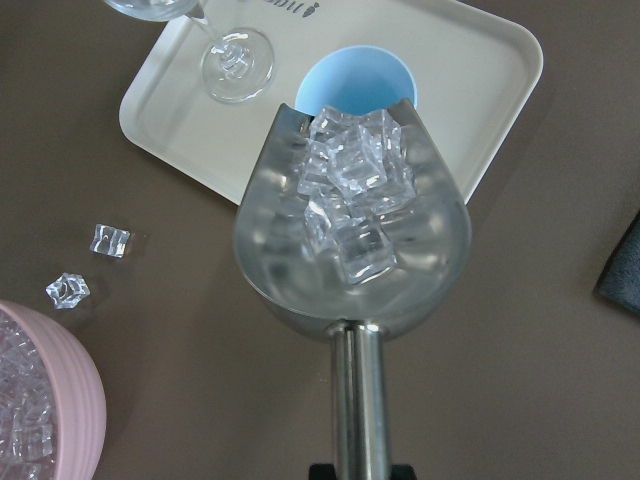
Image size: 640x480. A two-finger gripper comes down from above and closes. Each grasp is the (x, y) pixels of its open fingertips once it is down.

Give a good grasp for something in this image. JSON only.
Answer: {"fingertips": [[52, 305], [91, 275]]}

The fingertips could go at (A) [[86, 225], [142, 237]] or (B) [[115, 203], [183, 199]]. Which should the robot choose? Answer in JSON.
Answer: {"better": "A", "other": "misses"}

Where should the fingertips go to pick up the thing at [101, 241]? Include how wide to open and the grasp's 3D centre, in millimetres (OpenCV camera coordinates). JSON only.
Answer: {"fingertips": [[90, 237], [132, 245]], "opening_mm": 44, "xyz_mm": [-184, 2, 405]}

